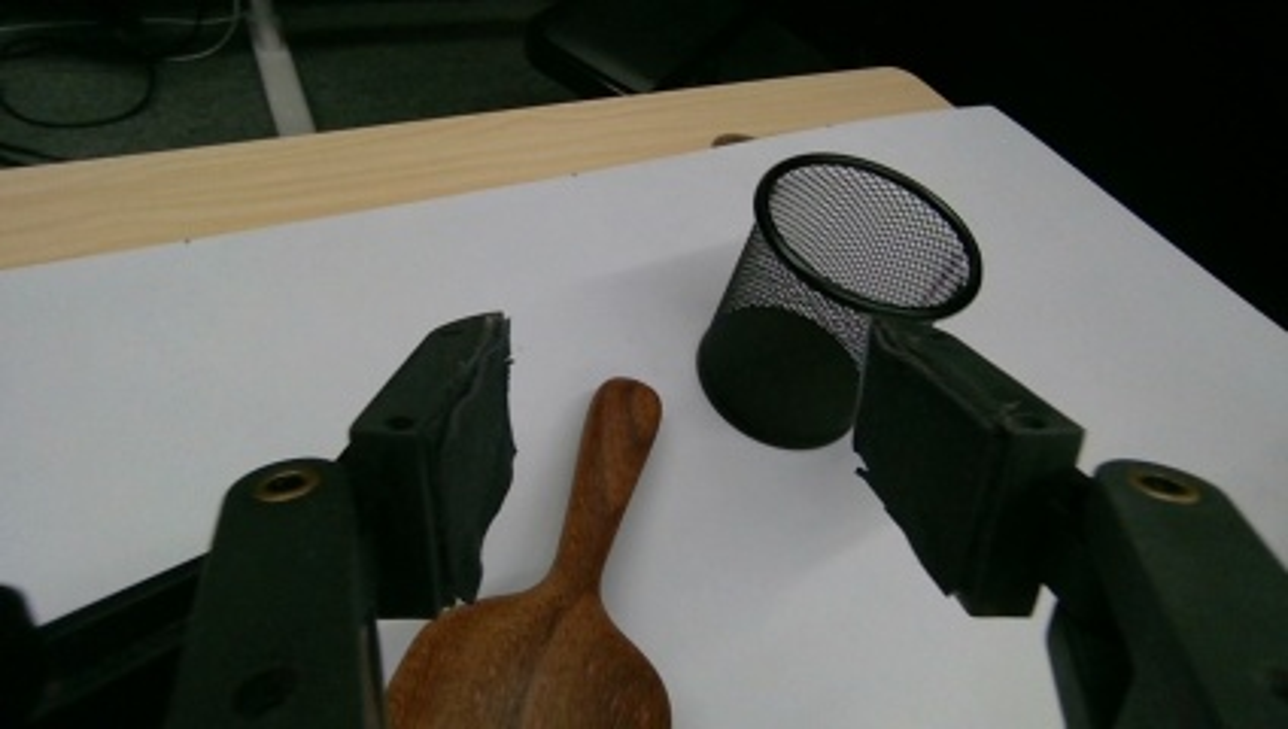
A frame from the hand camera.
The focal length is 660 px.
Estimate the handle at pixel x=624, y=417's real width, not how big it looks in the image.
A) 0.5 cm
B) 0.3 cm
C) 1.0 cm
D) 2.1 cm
D
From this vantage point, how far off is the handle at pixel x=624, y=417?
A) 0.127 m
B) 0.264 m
B
